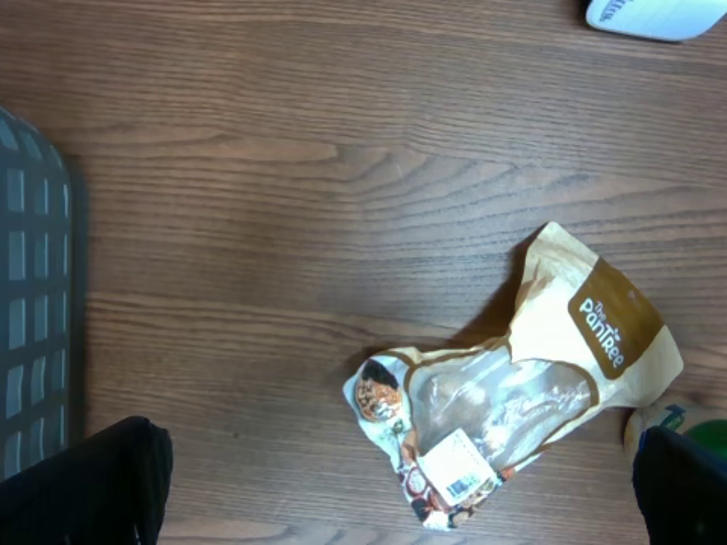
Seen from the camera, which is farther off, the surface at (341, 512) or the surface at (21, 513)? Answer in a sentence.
As for the surface at (341, 512) and the surface at (21, 513), the farther away is the surface at (341, 512).
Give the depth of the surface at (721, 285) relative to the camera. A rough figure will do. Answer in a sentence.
Along the camera's viewing axis, the surface at (721, 285) is 36 centimetres out.
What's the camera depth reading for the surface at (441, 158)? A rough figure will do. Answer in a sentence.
In this image, the depth of the surface at (441, 158) is roughly 36 centimetres.
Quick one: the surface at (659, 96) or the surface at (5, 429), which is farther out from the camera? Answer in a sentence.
Of the surface at (5, 429) and the surface at (659, 96), the more distant from the viewpoint is the surface at (659, 96).
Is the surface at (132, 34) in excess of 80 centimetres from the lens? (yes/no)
no
